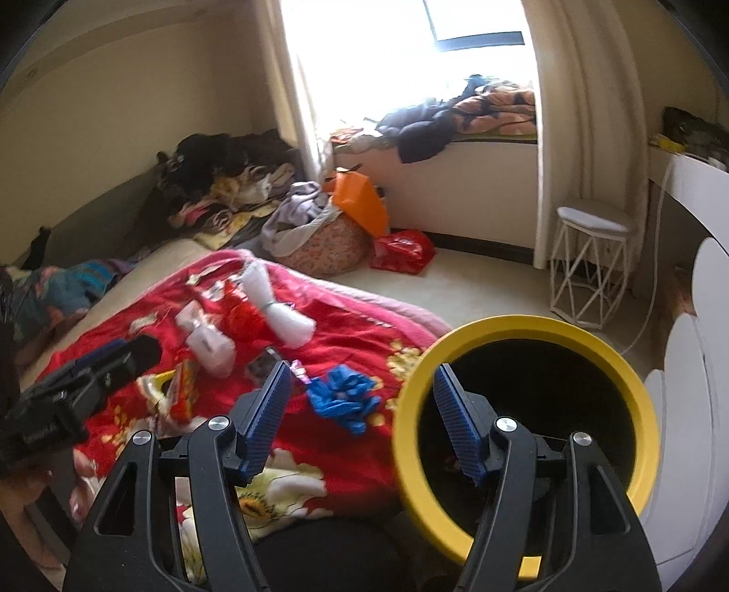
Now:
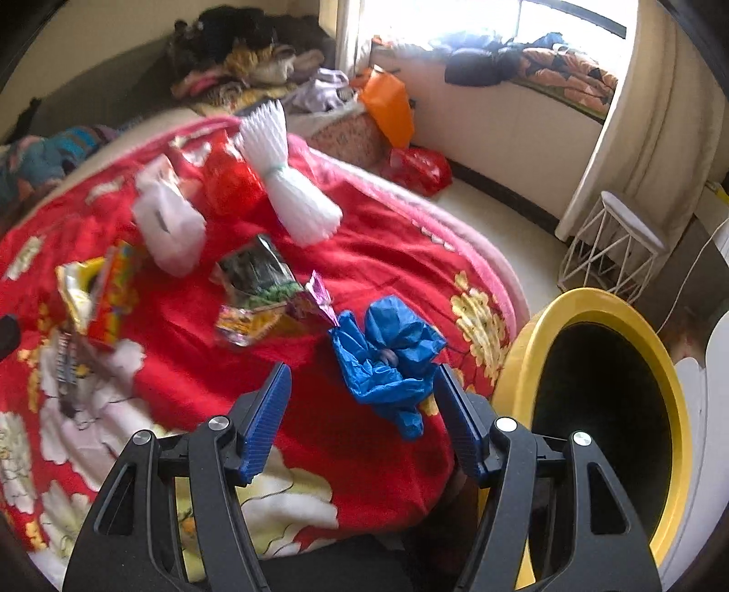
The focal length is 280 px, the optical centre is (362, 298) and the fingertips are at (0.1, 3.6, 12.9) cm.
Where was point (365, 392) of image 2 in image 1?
[323, 410]
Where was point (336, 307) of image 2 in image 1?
[310, 376]
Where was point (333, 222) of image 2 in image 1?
[310, 330]
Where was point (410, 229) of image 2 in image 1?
[360, 321]
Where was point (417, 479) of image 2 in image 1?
[375, 463]
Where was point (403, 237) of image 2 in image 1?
[356, 328]
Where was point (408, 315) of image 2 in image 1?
[348, 372]
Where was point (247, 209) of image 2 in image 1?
[256, 332]
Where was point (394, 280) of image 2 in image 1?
[350, 356]
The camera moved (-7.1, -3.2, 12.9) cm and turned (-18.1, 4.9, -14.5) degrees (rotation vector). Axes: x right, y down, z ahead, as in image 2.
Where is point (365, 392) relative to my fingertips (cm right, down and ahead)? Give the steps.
Match in image 1: (323, 410)
Lens distortion: too large to triangulate
Estimated depth ≈ 12.4 cm
Right of the camera = (x - centre x) × depth / focal length = (365 - 362) × 12.4 / 280 = 0.1 cm
Down from the camera = (y - centre y) × depth / focal length = (392 - 298) × 12.4 / 280 = 4.2 cm
Offset = (right, down, depth) - fingertips = (0.1, 4.2, 12.4) - (0.1, 3.6, 12.9) = (0.0, 0.6, -0.5) cm
If I closed now, would that point be between the fingertips? yes
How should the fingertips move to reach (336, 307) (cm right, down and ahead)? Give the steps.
Match in image 1: (310, 376)
Lens distortion: too large to triangulate
Estimated depth ≈ 18.7 cm
Right of the camera = (x - centre x) × depth / focal length = (336 - 362) × 18.7 / 280 = -1.7 cm
Down from the camera = (y - centre y) × depth / focal length = (307 - 298) × 18.7 / 280 = 0.6 cm
Offset = (right, down, depth) - fingertips = (-1.7, 0.6, 18.7) - (0.1, 3.6, 12.9) = (-1.8, -3.0, 5.8) cm
If I closed now, would that point be between the fingertips? no
